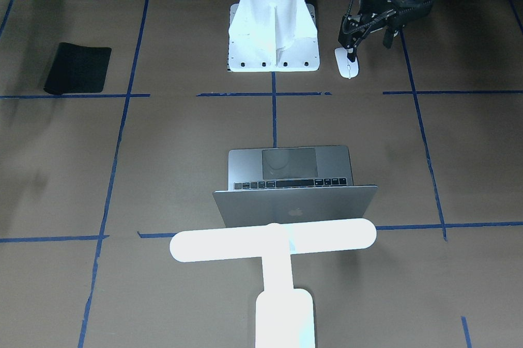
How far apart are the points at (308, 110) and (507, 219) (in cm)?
57.6
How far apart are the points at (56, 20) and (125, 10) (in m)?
0.204
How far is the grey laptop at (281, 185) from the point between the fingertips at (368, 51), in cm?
36.1
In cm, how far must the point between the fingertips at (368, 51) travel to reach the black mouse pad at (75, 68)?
81.4
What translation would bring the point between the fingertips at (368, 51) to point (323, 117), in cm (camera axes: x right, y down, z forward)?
-8.3, 10.1, 20.6
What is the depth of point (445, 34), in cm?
112.3
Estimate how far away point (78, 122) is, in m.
0.931
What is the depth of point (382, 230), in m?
0.841
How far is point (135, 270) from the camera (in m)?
0.784
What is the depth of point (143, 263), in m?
0.791
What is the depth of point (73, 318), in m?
0.741
